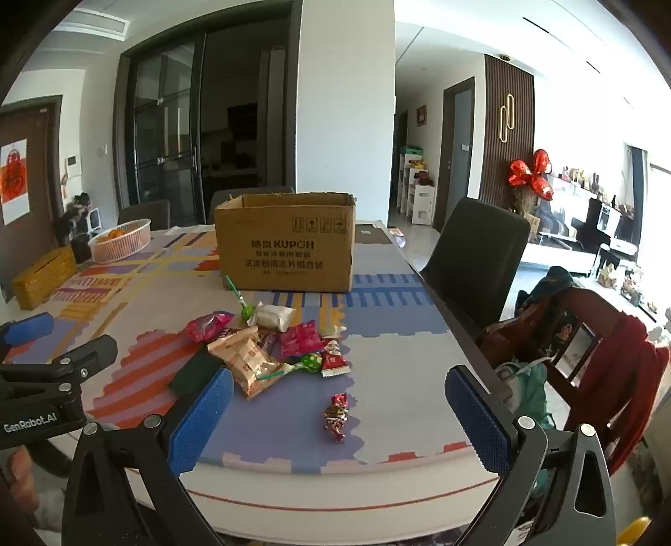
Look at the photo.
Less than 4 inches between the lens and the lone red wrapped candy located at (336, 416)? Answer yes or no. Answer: no
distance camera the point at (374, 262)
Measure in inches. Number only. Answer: 22.8
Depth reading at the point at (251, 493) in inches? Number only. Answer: 6.3
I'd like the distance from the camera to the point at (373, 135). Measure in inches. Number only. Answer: 55.0
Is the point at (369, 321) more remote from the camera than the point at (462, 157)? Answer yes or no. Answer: no
